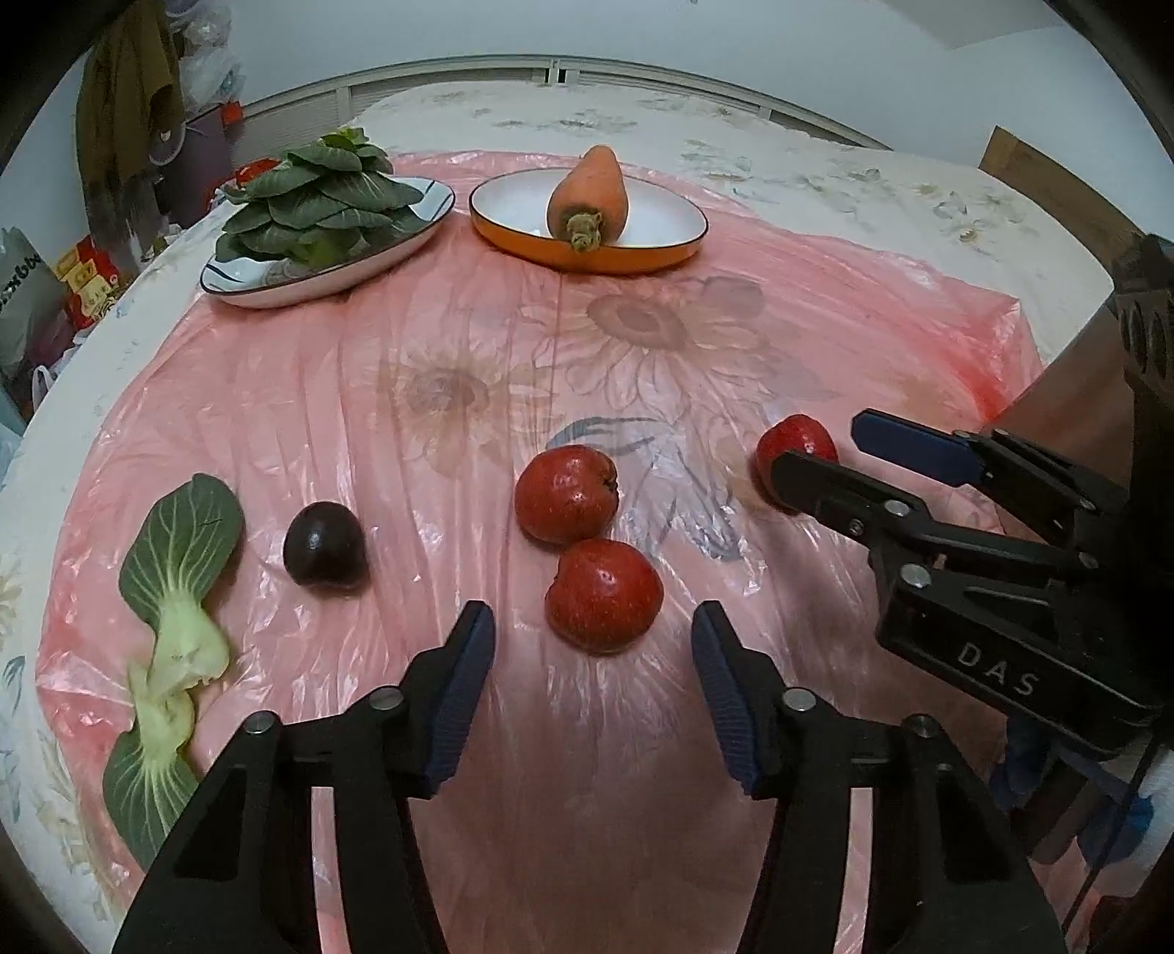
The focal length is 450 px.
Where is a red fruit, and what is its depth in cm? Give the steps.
Location: (605, 597)
Edge pixels: (585, 649), (625, 544)
Apparent span = √((625 − 585)² + (649 − 544)²) = 112 px
Actual span ≈ 3.3 cm
Distance = focal length × actual span ÷ apparent span = 450 × 3.3 ÷ 112 = 13.3 cm
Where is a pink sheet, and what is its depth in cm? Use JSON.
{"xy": [593, 823], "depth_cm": 10.1}
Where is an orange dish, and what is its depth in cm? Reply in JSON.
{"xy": [666, 230], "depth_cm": 27.6}
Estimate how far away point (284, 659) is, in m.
0.107
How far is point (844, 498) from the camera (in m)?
0.114
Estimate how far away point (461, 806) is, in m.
0.099
